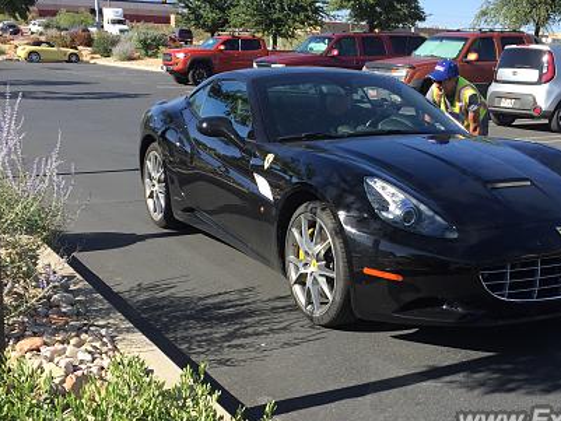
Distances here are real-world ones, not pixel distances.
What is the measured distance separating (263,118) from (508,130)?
1117cm

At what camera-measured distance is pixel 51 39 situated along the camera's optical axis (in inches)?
2314

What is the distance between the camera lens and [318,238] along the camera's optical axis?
4412 mm

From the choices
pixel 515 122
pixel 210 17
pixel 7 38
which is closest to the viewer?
pixel 515 122

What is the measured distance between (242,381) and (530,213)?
172 centimetres

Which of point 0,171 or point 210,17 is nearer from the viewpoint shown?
point 0,171

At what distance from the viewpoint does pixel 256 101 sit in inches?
212

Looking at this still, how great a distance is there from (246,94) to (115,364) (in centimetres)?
307

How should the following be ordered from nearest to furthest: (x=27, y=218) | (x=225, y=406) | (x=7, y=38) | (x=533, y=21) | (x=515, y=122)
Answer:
1. (x=225, y=406)
2. (x=27, y=218)
3. (x=515, y=122)
4. (x=533, y=21)
5. (x=7, y=38)

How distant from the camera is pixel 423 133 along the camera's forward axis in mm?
5291

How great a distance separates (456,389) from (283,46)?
1765 inches

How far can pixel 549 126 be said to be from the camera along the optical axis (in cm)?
1569

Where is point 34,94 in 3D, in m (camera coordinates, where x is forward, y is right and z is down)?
(22.37, -6.79, -3.22)

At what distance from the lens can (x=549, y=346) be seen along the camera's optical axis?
4158 millimetres

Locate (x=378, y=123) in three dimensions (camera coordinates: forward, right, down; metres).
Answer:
(5.33, 0.67, -0.59)

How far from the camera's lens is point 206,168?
5.68 m

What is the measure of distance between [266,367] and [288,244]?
0.92 m

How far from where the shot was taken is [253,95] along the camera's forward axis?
5434mm

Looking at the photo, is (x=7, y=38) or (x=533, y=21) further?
(x=7, y=38)

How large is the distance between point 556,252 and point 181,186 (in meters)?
3.16

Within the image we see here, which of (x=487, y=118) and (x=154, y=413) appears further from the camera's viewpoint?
(x=487, y=118)

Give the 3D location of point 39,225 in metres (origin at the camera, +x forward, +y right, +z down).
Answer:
(5.48, -1.62, 0.10)

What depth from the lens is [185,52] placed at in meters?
27.5
